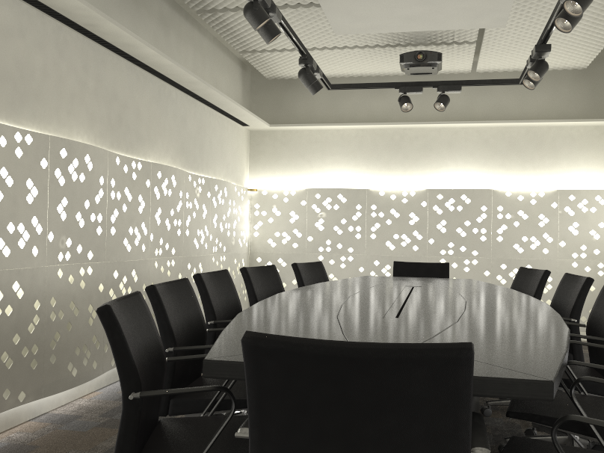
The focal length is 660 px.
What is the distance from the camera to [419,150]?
658cm

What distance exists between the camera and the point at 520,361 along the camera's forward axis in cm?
152

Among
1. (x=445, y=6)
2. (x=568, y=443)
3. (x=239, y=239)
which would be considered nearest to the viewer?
(x=568, y=443)

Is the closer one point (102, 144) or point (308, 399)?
point (308, 399)

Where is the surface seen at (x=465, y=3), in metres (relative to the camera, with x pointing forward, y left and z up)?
(3.44, -0.85, 1.16)

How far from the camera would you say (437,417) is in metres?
1.17

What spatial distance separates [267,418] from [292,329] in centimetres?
73

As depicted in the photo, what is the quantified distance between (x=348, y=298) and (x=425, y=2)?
63.5 inches

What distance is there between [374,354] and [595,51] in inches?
202

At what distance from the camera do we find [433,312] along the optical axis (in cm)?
247

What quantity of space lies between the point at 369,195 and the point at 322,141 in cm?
77

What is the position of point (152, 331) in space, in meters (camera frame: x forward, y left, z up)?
(1.97, 0.45, -0.31)

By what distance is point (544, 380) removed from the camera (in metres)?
1.32

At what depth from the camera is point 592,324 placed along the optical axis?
9.80 feet

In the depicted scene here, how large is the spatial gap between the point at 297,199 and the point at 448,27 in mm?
3117

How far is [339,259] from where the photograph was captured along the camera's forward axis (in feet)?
21.6

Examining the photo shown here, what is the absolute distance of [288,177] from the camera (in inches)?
269

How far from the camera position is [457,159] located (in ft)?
21.3

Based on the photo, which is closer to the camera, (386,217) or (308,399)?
(308,399)

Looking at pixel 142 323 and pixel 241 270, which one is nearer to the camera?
pixel 142 323

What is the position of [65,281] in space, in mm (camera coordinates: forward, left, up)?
(3468, 1242, -288)

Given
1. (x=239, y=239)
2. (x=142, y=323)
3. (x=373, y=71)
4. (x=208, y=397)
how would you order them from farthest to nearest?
(x=239, y=239) > (x=373, y=71) > (x=208, y=397) > (x=142, y=323)

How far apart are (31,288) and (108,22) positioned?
1.41m
